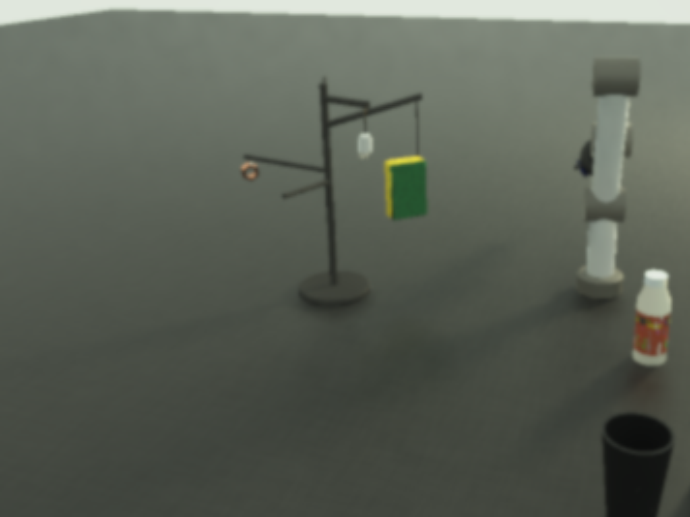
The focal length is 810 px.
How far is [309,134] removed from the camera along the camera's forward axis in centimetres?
245.3

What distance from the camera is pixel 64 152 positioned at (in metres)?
2.366

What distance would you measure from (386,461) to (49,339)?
61.4cm

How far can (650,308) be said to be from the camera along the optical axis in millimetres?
1083

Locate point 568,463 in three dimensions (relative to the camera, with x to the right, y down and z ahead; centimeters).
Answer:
(25.9, 23.9, 93.0)

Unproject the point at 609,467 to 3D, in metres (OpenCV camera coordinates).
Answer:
(0.263, 0.209, 0.795)

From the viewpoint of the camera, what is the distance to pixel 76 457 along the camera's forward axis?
101.4cm

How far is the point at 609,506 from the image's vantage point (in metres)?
0.817

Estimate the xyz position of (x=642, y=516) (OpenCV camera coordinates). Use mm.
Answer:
(297, 259, 797)

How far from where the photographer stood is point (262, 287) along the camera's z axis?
143.6 centimetres

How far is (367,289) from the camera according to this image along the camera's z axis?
137.5 cm

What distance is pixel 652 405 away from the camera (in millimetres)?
1024

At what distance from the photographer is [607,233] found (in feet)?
4.202
